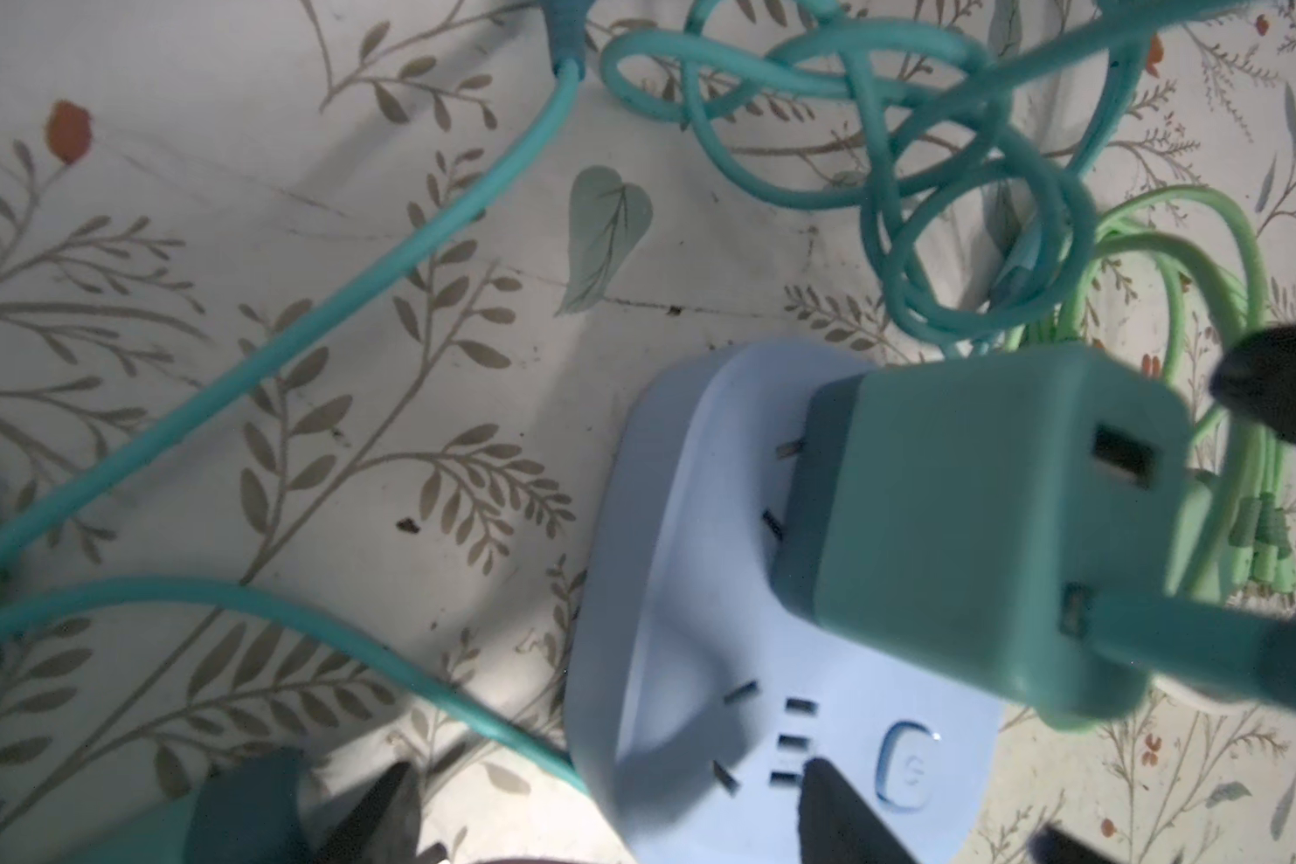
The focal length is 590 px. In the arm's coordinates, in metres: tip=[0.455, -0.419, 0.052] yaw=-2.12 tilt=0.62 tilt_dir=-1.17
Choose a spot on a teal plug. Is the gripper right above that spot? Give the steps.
Teal plug: pixel (987, 479)
Spot straight below the gripper: (582, 774)
Gap right in the image ≈ 0.034 m
Gap up in the image ≈ 0.048 m
Image right, in the arm's axes = (cos(yaw), sin(yaw)) = (cos(-2.12), sin(-2.12)) = (-0.522, -0.853)
Image up, in the arm's axes = (-sin(yaw), cos(yaw)) = (0.853, -0.522)
Move = gap right · image right + gap up · image up = 0.034 · (-0.522, -0.853) + 0.048 · (0.853, -0.522) = (0.023, -0.054) m
New position = tip + move = (0.455, -0.419) + (0.023, -0.054) = (0.478, -0.473) m
Length of the move = √(0.023² + (-0.054)²) = 0.059 m
Lined up (within 0.02 m)? 0.059 ≥ 0.02, so no
